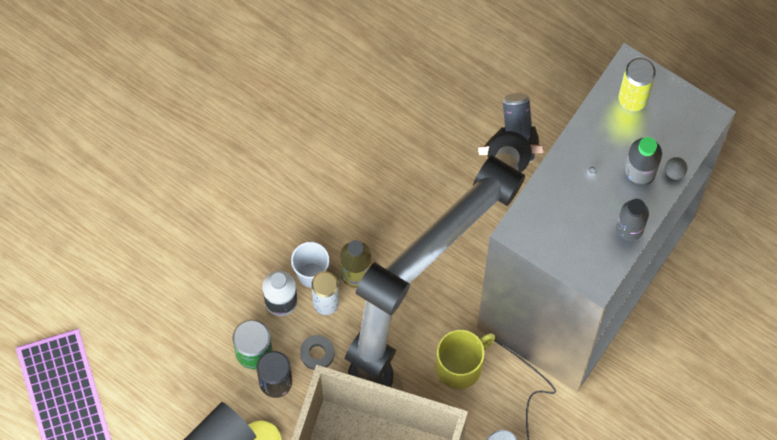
* **camera range to the surface at <38, 346>:** 5.03m
* **the surface at <650, 173> distance to camera:** 4.44m
* **Euclidean the bottle at <632, 220>–the ball at <676, 168>:** 0.15m
